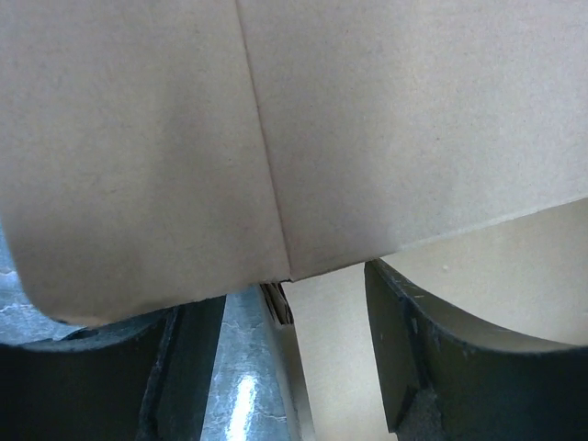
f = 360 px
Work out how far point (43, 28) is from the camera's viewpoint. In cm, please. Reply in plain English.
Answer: The picture puts point (43, 28) at a depth of 7.5 cm.
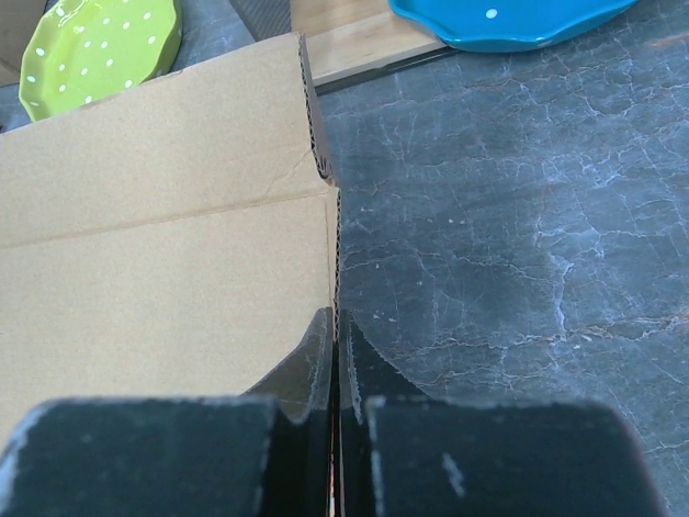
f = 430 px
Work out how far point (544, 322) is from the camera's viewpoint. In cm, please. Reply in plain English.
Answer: The picture puts point (544, 322) at a depth of 24.1 cm.
